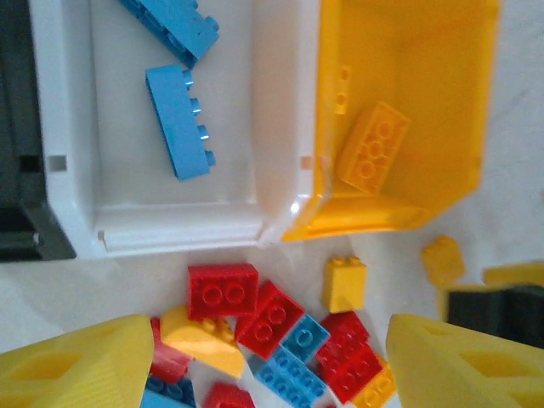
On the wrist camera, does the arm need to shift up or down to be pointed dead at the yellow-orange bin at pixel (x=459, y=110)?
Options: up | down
up
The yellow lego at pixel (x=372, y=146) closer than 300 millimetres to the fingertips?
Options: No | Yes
Yes
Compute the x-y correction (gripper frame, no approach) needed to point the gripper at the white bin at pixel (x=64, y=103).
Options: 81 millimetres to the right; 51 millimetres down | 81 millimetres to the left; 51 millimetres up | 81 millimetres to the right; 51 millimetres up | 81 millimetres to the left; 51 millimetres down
81 millimetres to the left; 51 millimetres up
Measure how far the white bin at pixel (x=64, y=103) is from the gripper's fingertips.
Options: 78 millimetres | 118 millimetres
118 millimetres
